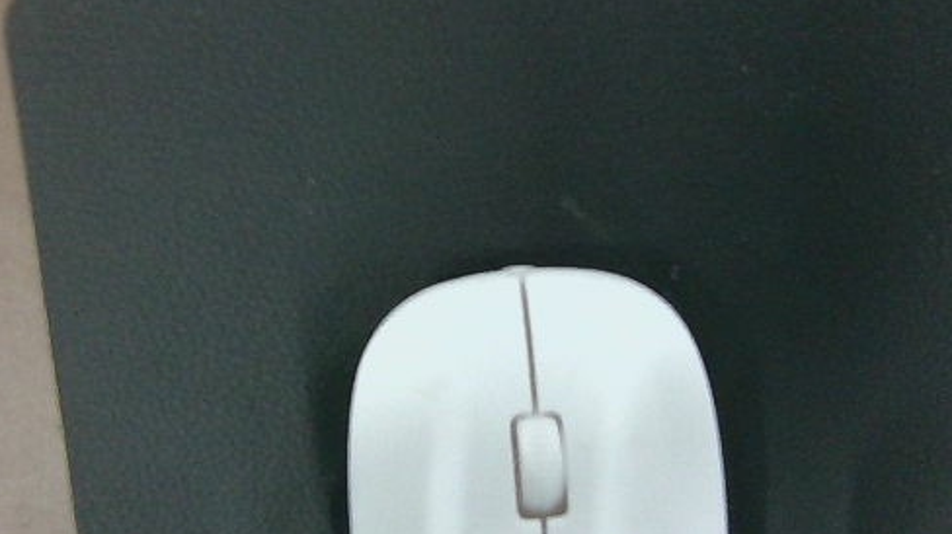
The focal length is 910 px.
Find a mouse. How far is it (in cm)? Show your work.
Position in the image: (537, 494)
Edge pixels: (350, 521), (726, 521)
Size in pixels = 726 - 350 = 376 px
Physical size ≈ 5.8 cm
Distance from the camera = focal length × physical size / size in pixels = 910 × 5.8 / 376 = 14.0 cm
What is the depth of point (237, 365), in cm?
15.0
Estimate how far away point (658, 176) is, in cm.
14.7
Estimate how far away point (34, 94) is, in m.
0.14
